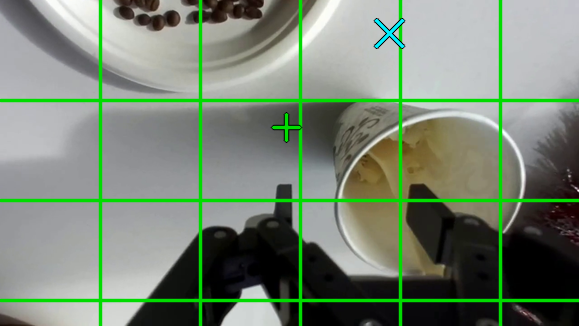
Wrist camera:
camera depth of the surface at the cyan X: 235 mm
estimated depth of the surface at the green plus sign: 257 mm
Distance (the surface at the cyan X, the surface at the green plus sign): 100 mm
